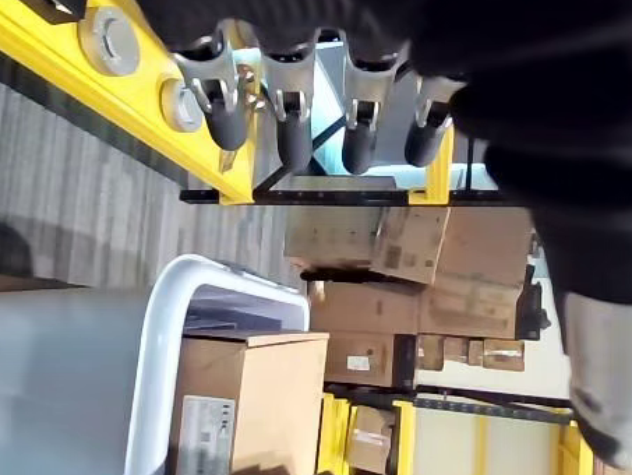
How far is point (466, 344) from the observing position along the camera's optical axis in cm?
184.2

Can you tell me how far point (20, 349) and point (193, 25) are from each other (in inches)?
16.51

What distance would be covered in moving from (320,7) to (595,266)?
6.4 cm

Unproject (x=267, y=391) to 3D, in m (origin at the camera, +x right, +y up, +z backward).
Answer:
(-0.047, -0.151, -0.409)

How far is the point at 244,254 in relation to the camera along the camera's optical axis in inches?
58.43

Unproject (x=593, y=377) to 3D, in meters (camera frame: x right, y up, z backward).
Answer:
(0.064, -0.032, -0.094)

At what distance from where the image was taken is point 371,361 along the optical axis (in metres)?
1.79

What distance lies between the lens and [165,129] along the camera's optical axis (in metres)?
0.76

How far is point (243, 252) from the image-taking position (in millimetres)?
1472

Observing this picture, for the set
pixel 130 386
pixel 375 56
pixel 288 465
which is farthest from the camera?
pixel 288 465

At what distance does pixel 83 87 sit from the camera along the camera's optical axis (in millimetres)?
626

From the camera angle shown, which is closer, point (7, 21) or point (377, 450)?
point (7, 21)

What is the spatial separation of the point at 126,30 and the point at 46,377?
0.48 meters

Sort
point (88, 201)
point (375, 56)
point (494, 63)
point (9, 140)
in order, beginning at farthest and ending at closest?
point (88, 201)
point (9, 140)
point (375, 56)
point (494, 63)

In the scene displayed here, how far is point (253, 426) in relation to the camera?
38.2cm

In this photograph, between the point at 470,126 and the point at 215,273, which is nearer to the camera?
the point at 470,126

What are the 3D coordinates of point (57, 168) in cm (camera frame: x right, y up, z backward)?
(-44.8, 11.5, -80.5)

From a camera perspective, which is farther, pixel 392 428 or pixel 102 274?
pixel 392 428

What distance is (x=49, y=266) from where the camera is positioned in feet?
2.58

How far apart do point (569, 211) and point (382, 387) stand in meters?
1.79

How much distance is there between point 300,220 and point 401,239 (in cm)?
37.7

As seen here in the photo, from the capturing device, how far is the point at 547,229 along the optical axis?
7.8 cm

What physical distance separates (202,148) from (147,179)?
231 millimetres
